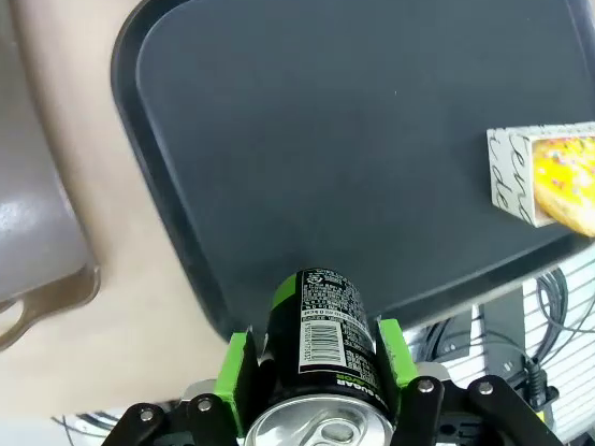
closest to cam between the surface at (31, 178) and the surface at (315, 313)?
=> surface at (315, 313)
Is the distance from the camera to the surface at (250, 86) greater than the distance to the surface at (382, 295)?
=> No
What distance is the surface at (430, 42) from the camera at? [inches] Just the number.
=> 8.7
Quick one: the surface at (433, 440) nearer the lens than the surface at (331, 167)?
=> Yes
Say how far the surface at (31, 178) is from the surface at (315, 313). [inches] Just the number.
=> 8.8
